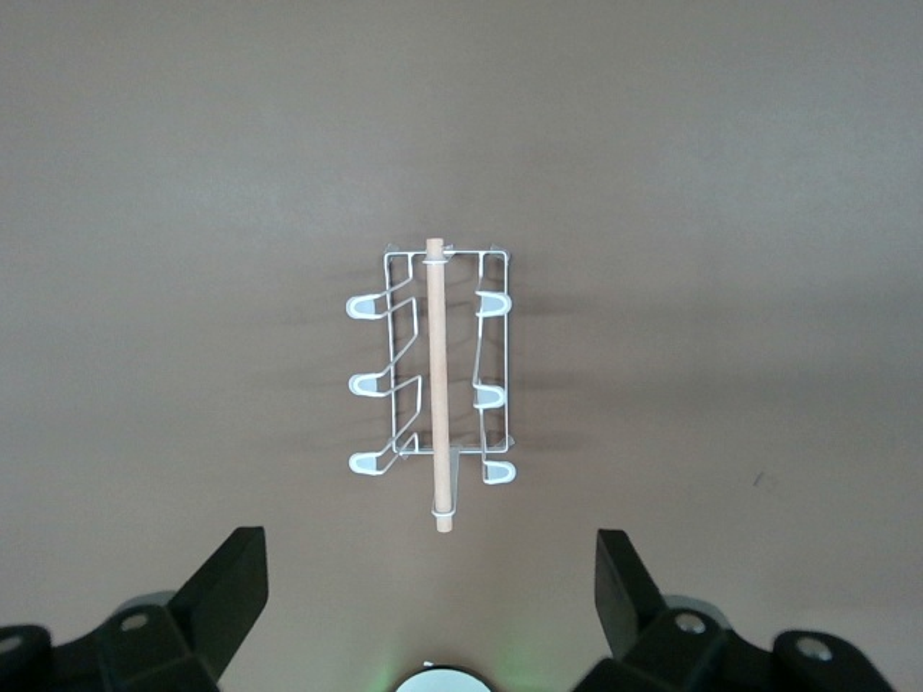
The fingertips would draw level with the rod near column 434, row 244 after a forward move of 0.284 m.
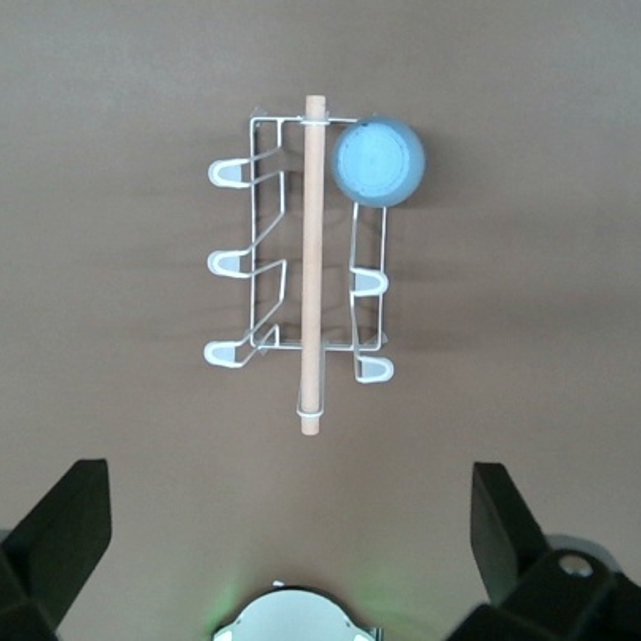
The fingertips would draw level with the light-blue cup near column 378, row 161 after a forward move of 0.287 m.
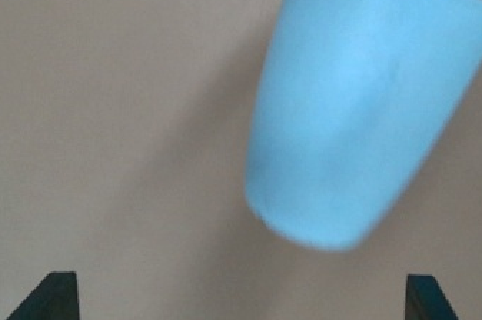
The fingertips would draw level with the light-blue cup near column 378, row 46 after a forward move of 0.066 m.
